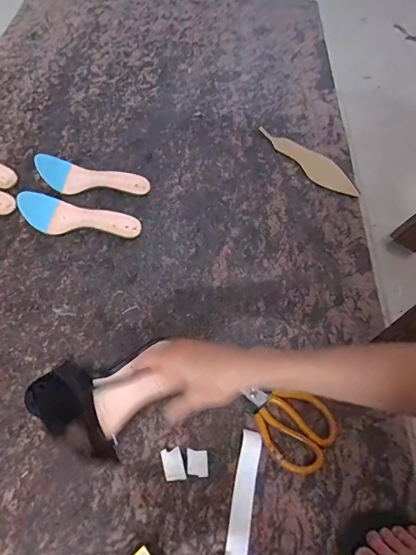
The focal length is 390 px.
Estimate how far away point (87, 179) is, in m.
0.748
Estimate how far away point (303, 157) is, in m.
0.857
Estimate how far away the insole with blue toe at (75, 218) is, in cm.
72.8
